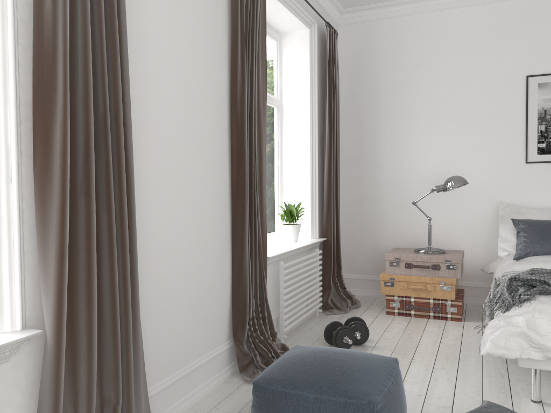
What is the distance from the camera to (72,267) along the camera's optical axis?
1682 mm

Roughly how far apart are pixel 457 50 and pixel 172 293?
3.77m

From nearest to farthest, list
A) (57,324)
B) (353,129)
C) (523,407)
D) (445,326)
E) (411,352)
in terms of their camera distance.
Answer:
(57,324) → (523,407) → (411,352) → (445,326) → (353,129)

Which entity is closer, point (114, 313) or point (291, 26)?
point (114, 313)

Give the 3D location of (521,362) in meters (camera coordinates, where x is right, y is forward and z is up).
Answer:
(1.27, 2.48, -0.81)

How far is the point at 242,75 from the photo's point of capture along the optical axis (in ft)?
9.59

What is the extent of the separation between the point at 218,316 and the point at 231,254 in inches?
15.3

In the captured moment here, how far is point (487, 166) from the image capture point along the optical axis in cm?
458

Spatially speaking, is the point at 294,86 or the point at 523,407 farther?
the point at 294,86

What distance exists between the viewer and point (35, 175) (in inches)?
62.1

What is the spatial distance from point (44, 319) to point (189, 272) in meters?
0.98

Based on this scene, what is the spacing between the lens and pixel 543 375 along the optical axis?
9.49ft

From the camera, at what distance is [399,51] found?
4.87 m

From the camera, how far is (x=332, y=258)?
14.7 feet

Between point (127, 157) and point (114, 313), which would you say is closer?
point (114, 313)

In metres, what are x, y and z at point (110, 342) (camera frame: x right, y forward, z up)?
(-0.61, 1.77, -0.50)

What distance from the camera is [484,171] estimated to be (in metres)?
4.60

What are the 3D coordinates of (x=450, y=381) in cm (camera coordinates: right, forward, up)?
(103, 282, -103)

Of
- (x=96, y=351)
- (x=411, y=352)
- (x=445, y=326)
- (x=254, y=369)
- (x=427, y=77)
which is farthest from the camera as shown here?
(x=427, y=77)

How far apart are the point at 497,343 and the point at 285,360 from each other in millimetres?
1127

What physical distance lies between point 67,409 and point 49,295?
427 millimetres

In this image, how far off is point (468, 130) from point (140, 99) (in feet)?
11.5

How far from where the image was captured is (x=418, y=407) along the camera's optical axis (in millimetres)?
2482
